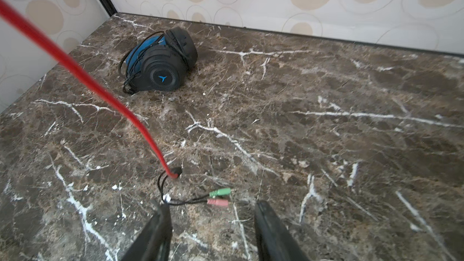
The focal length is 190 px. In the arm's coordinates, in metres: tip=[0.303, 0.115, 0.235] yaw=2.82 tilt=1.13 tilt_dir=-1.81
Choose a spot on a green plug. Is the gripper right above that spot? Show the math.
Green plug: at (220, 192)
Spot straight below the gripper: (239, 241)
Error right in the picture ≈ -0.027 m
Error up in the picture ≈ 0.064 m
Picture right, in the arm's axes = (cos(yaw), sin(yaw)) = (cos(2.82), sin(2.82)) = (-0.949, 0.316)
Picture up, in the arm's axes = (-sin(yaw), cos(yaw)) = (-0.316, -0.949)
Move = error right × picture right + error up × picture up = -0.027 × (-0.949, 0.316) + 0.064 × (-0.316, -0.949) = (0.005, -0.069) m
New position = tip + move = (0.303, 0.115) + (0.005, -0.069) = (0.308, 0.046) m
Distance to move = √(0.005² + (-0.069)²) = 0.069 m
Lined up (within 0.02 m)? 0.069 ≥ 0.02, so no
